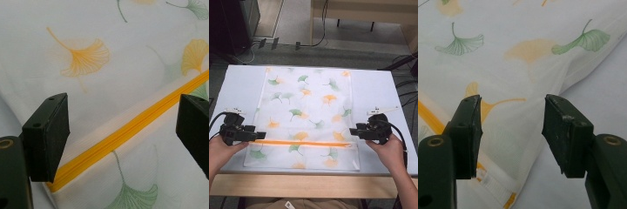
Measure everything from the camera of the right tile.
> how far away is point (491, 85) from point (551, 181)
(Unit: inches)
~4.0 inches.
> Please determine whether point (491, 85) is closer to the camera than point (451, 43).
Yep.
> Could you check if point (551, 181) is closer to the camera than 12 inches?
Yep.
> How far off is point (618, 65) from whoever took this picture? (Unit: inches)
~7.0 inches.
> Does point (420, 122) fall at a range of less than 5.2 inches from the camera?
Nope.
